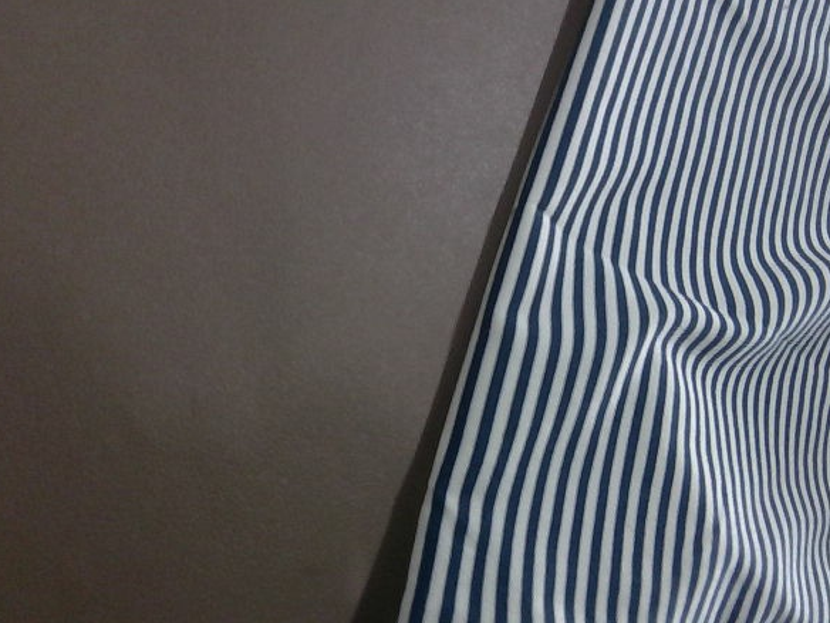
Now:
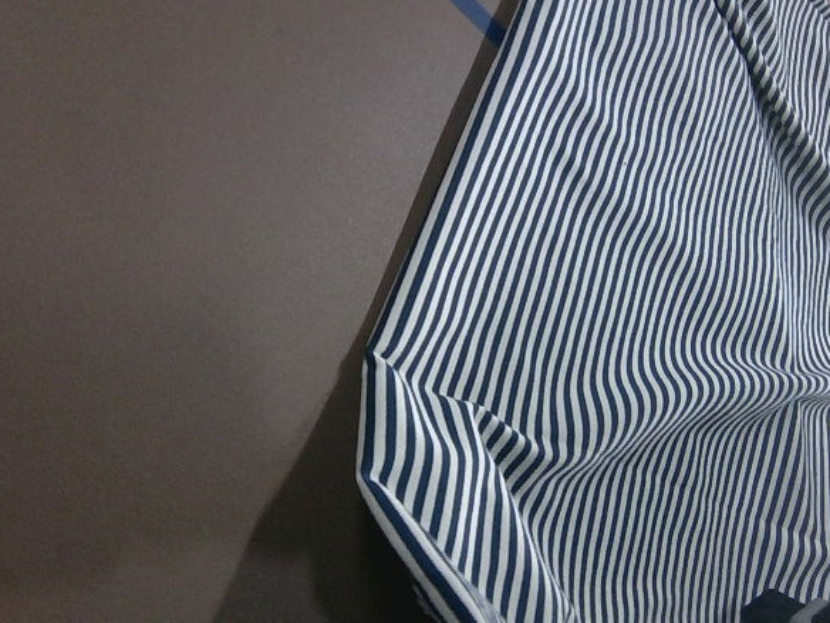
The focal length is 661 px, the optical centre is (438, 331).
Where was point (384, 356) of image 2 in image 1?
[542, 208]
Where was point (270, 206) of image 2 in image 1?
[406, 17]
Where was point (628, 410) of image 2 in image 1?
[808, 286]
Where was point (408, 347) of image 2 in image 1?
[566, 198]
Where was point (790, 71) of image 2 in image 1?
out of view
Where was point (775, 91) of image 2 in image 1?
out of view
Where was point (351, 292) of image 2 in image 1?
[499, 127]
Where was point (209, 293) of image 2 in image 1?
[343, 113]
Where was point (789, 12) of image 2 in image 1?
out of view
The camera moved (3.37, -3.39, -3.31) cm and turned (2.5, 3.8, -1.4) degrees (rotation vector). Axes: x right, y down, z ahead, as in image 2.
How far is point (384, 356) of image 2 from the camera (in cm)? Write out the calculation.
In image 1: (542, 208)
Lens distortion: small
Corrected for the turn = (542, 208) rotated by (-2.5, -3.8, 1.4) degrees = (499, 241)
Parallax in x = 499 - 384 = 115 px
Pixels from centre = 499 - 438 = 61 px
Depth = (focal length * move right - pixels from centre * move ahead) / parallax = (661 * 3.37 - 61 * (-3.31)) / 115 = (2227.57 - (-201.91)) / 115 = 2429.48 / 115 = 21.1 cm
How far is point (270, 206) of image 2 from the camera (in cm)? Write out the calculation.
In image 1: (406, 17)
Lens distortion: small
Corrected for the turn = (406, 17) rotated by (-2.5, -3.8, 1.4) degrees = (370, 49)
Parallax in y = 49 - 206 = -157 px
Pixels from centre = 49 - 331 = -282 px
Depth = (focal length * move down - pixels from centre * move ahead) / parallax = (661 * (-3.39) - (-282) * (-3.31)) / (-157) = (-2240.79 - 933.42) / (-157) = -3174.21 / (-157) = 20.2 cm
